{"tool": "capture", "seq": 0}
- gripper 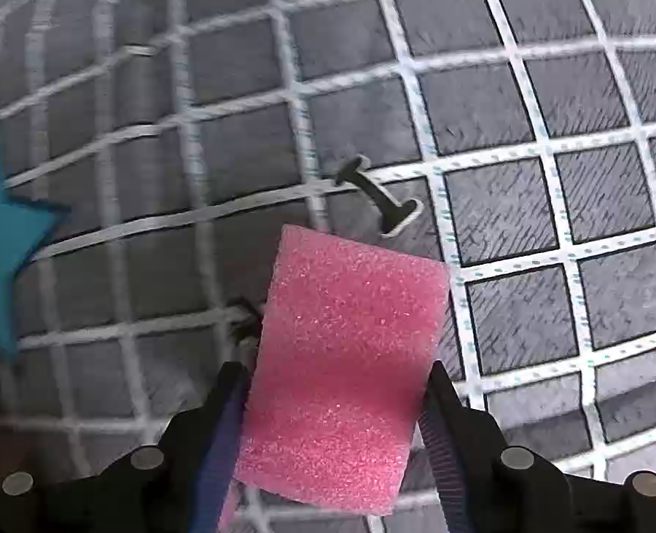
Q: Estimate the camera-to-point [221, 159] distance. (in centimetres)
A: 12.6
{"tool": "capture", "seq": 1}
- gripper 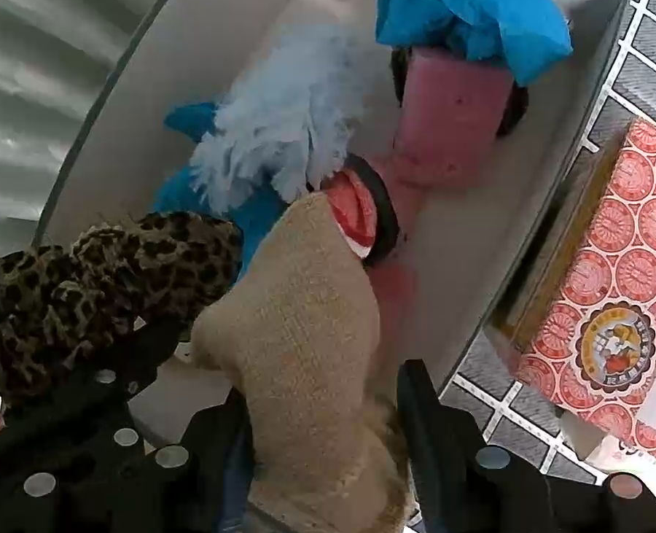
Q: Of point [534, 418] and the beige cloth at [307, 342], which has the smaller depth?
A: beige cloth at [307, 342]
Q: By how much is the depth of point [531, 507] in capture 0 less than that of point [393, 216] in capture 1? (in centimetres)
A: 14.7
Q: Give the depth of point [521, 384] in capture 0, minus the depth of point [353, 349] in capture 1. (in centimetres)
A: 2.3
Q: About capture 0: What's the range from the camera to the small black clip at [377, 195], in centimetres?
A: 12.2
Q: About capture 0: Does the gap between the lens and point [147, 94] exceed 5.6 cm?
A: Yes
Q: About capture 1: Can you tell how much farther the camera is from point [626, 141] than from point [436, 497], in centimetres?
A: 2.0
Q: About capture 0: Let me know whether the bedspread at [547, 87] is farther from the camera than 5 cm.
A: Yes
